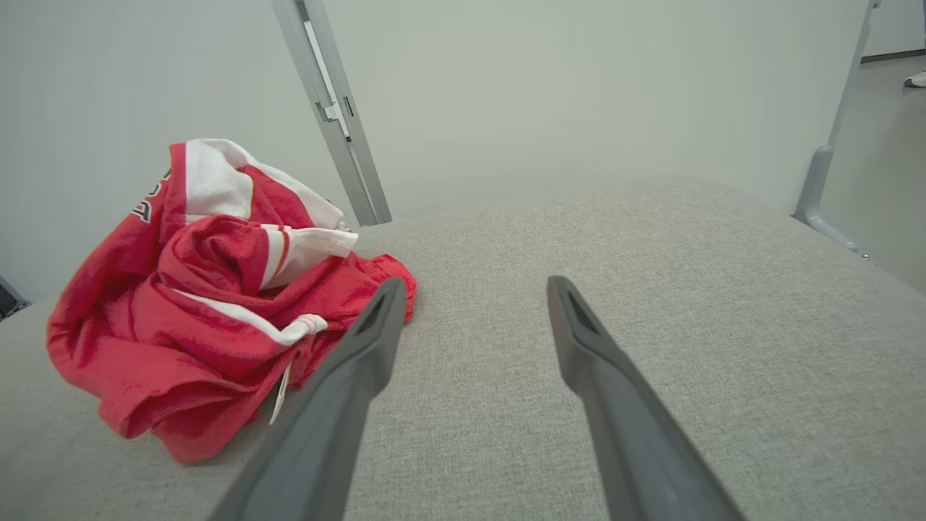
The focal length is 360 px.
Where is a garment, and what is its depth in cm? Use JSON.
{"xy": [220, 291], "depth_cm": 20.9}
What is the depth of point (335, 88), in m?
0.654
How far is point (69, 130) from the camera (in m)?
0.670
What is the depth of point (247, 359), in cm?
20.4
